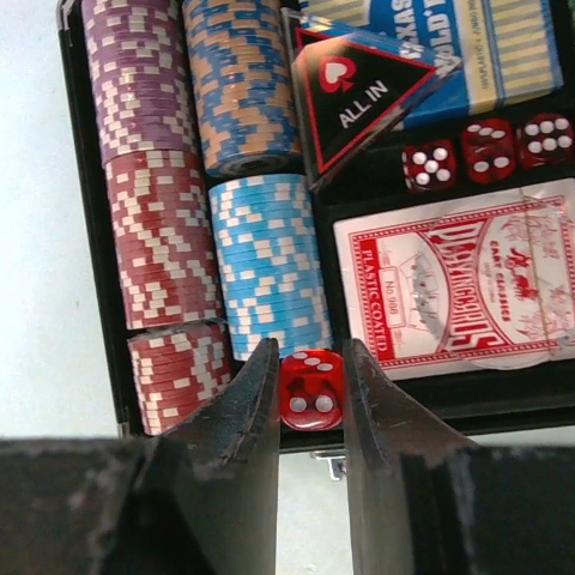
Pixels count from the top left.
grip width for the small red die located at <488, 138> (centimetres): 1.8
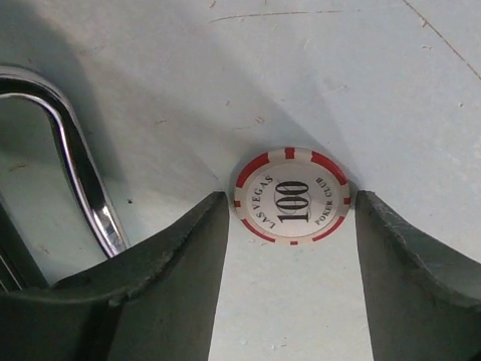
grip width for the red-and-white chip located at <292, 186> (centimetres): 4.0
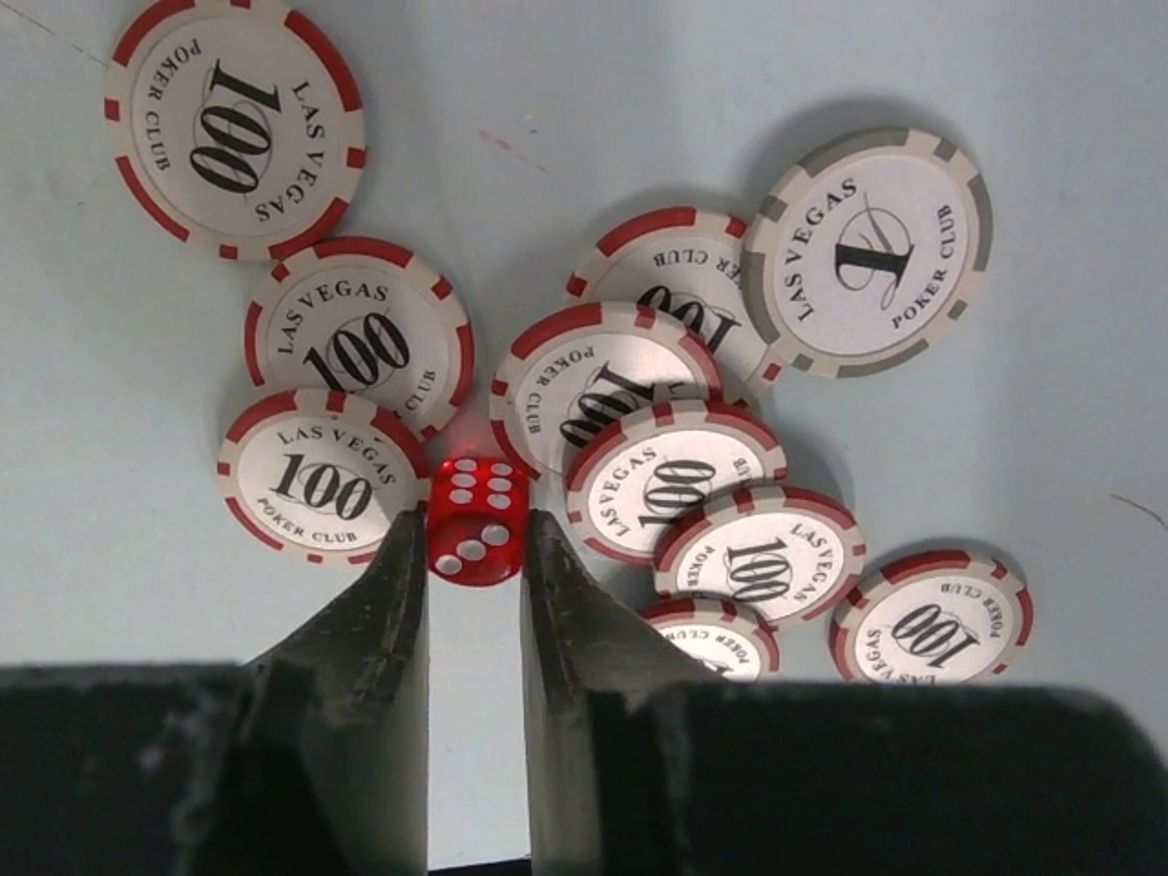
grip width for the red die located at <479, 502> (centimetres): 1.7
